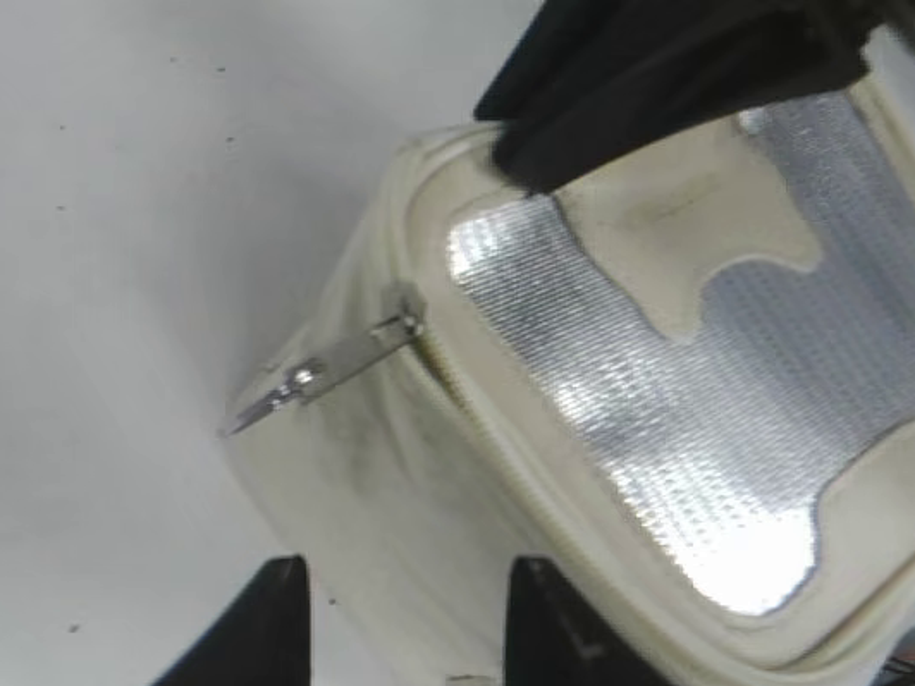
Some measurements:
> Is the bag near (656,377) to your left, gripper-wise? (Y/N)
N.
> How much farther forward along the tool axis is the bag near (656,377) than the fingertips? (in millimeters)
In the pointing direction, the distance still to close between the jaws and the bag near (656,377) is 82 millimeters.
